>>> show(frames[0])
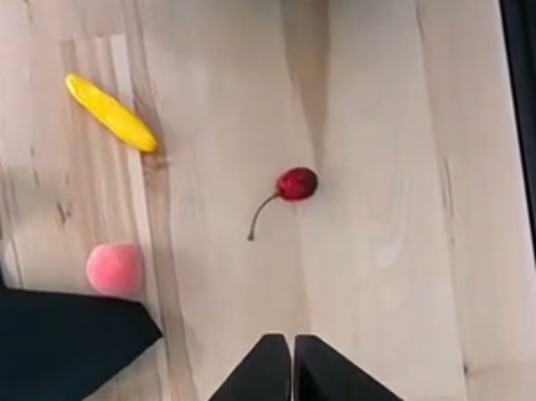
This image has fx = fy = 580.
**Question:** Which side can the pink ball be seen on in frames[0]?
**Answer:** left

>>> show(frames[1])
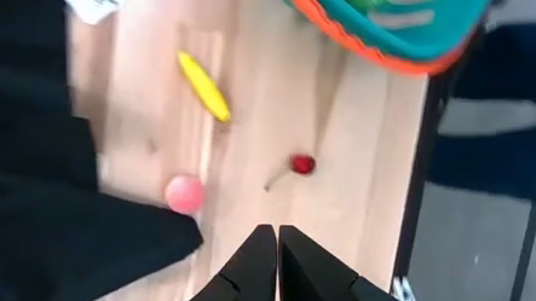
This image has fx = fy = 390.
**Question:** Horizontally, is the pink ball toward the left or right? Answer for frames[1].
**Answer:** left

